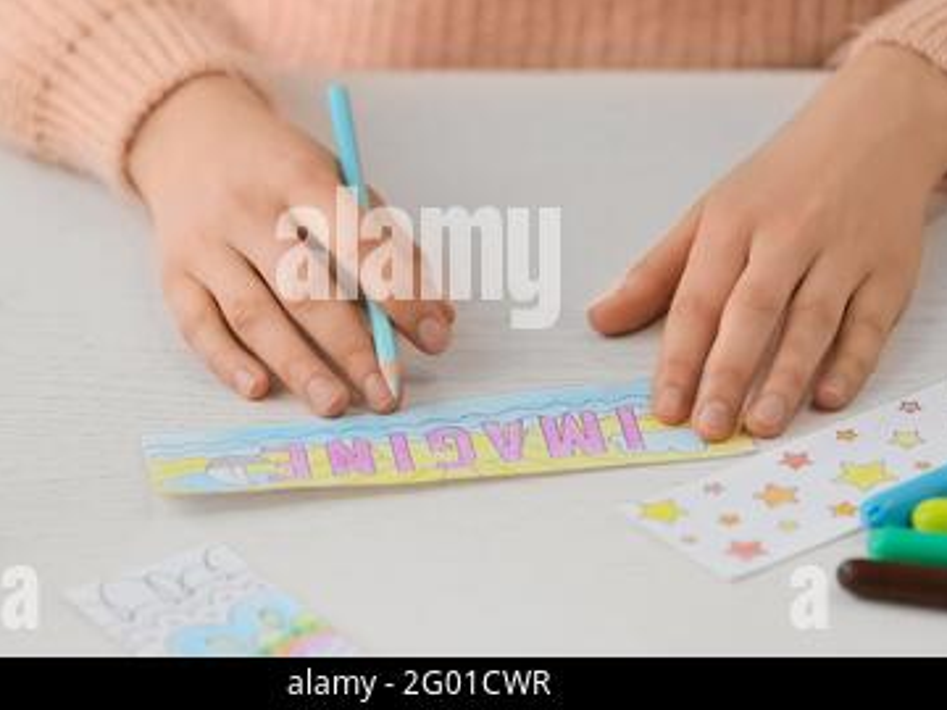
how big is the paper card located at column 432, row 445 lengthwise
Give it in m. 0.179 m
